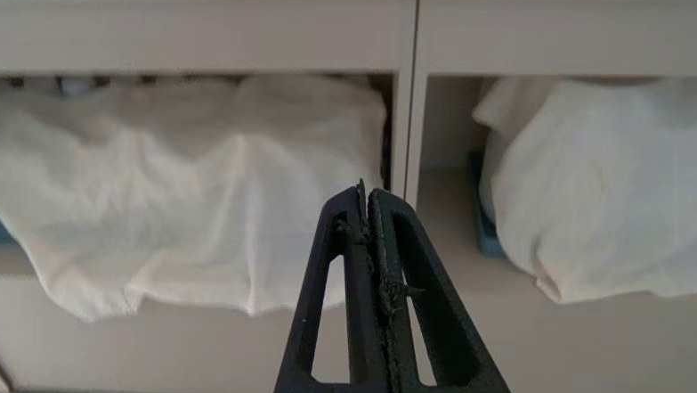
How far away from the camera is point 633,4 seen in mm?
621

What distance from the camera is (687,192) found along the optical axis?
867 millimetres

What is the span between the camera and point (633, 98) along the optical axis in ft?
2.658

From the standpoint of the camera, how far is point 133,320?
39.79 inches

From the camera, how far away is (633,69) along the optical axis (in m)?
0.667

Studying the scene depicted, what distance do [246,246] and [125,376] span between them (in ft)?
1.491

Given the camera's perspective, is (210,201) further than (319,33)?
Yes

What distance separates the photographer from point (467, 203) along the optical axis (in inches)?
42.33

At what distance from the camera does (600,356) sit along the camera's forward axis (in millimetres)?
1009

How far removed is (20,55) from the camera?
68.8 centimetres

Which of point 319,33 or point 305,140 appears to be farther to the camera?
point 305,140

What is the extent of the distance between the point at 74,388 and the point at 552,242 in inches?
39.12

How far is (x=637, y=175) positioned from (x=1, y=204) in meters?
1.013

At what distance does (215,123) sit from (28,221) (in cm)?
36.6

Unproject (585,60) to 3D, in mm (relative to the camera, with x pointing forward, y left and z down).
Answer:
(666, -261, -150)

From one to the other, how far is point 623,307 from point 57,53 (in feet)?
2.913

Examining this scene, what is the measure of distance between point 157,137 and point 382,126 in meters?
0.359

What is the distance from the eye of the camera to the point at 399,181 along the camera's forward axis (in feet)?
2.582

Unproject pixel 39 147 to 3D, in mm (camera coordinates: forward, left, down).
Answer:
(953, 520, -82)

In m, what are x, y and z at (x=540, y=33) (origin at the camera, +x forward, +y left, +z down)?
(0.646, -0.205, -0.174)
